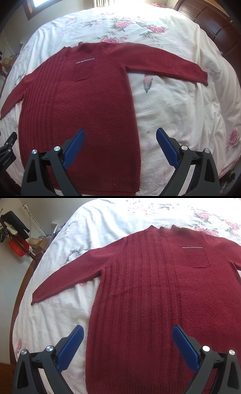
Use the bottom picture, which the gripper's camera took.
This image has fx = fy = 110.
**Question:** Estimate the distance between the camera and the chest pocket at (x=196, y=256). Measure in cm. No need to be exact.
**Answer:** The chest pocket at (x=196, y=256) lies at roughly 28 cm from the camera.

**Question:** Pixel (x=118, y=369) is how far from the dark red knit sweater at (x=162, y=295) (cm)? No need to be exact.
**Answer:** Measured in 3D, the distance from the dark red knit sweater at (x=162, y=295) to pixel (x=118, y=369) is 20 cm.

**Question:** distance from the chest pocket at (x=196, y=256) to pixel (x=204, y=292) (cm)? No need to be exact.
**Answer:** The direct distance between the chest pocket at (x=196, y=256) and pixel (x=204, y=292) works out to 14 cm.

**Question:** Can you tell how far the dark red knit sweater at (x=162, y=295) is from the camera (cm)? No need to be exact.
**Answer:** The dark red knit sweater at (x=162, y=295) lies at roughly 25 cm from the camera.

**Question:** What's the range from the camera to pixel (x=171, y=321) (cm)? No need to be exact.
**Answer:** Seen from the camera, pixel (x=171, y=321) lies at a depth of 22 cm.

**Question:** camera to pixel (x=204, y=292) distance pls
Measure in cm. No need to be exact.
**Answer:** The camera is separated from pixel (x=204, y=292) by 22 cm.

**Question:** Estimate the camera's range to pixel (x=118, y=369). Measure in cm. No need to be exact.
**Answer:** From the viewpoint of this photo, pixel (x=118, y=369) is 20 cm away.

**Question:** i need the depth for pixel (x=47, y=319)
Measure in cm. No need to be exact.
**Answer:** Relative to the camera, pixel (x=47, y=319) sits at a depth of 34 cm.

